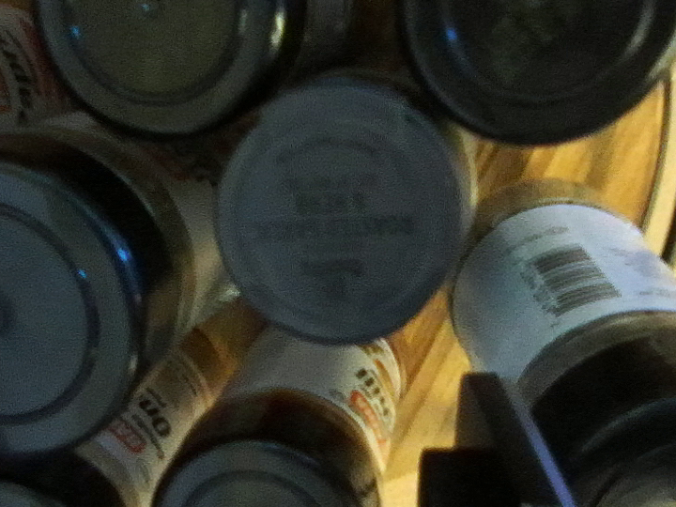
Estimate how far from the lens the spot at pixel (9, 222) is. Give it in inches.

approximately 6.2 in

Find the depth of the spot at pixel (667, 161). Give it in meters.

approximately 0.291 m

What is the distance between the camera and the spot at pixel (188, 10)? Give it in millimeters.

approximately 165 mm

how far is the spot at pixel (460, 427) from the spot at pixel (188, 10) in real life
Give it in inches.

approximately 3.2 in

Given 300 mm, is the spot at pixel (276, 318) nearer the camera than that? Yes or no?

yes

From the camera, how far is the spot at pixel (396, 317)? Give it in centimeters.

approximately 16.9 cm

